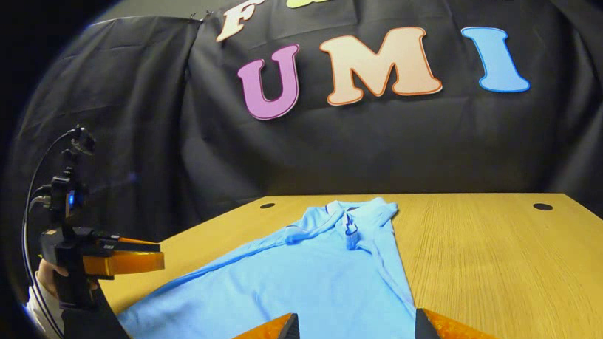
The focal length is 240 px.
> The point at x=547, y=191 to the point at x=250, y=139, how far? Use m. Digits only.
1.097
> The point at x=346, y=226 to the point at x=339, y=221, how far? Use m. Digits only.
0.084
> The point at x=489, y=87 to the point at x=362, y=213, how far? Use m. Digits only.
0.578
> Estimate depth: the point at x=429, y=182. Use m. Digits only.
0.650
> Need depth of the point at x=250, y=139 from the camera. Use m. Digits only.
0.915
> Find the distance between the point at x=547, y=191 and the camera. Use m. Digits only.
0.439
> What's the camera depth reading for the point at x=339, y=221? Use m. Digits only.
0.495
